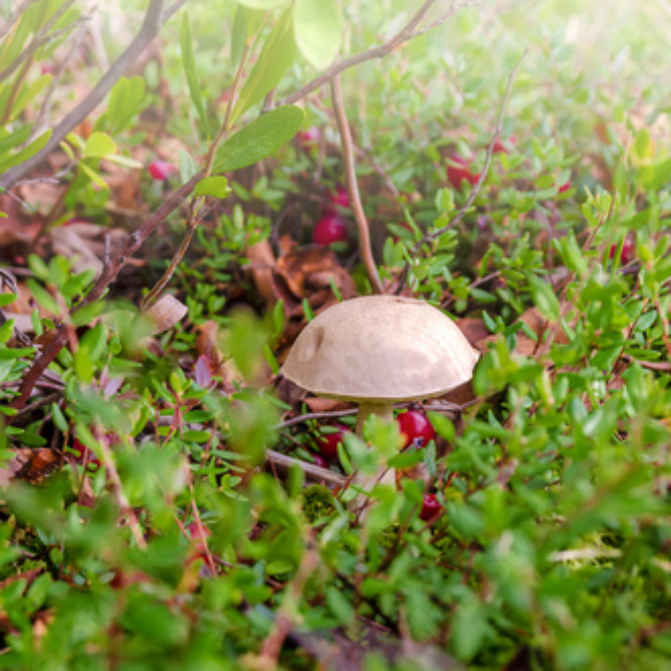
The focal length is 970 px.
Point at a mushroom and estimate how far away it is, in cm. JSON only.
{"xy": [380, 355], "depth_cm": 29.8}
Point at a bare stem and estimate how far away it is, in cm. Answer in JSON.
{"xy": [355, 187], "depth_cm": 37.2}
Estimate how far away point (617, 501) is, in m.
0.197
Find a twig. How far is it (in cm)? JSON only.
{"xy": [477, 183], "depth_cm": 37.4}
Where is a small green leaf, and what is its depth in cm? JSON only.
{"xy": [268, 65], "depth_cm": 27.6}
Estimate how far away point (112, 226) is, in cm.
50.6
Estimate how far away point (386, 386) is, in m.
0.296
